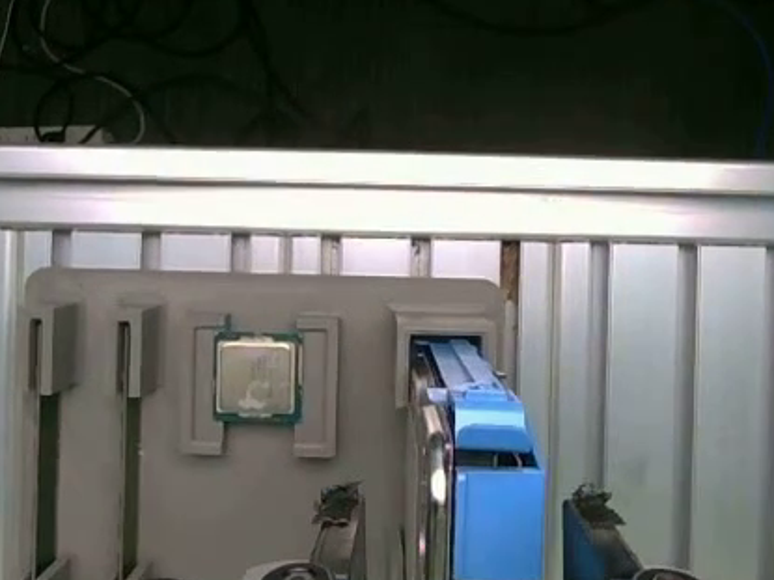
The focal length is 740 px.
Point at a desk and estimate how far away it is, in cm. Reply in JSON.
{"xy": [769, 405], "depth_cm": 32.9}
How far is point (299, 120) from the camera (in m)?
1.153
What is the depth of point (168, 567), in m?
0.317
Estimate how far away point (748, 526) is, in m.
0.329
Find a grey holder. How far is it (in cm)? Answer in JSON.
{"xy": [237, 517], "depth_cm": 31.7}
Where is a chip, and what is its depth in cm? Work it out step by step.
Position in the image: (256, 377)
Edge pixels: (213, 375), (300, 377)
Size in pixels = sqrt((300 - 213)**2 + (377 - 375)**2) = 87 px
Physical size ~ 3.7 cm
Depth = focal length * physical size / size in pixels = 740 * 3.7 / 87 = 31.5 cm
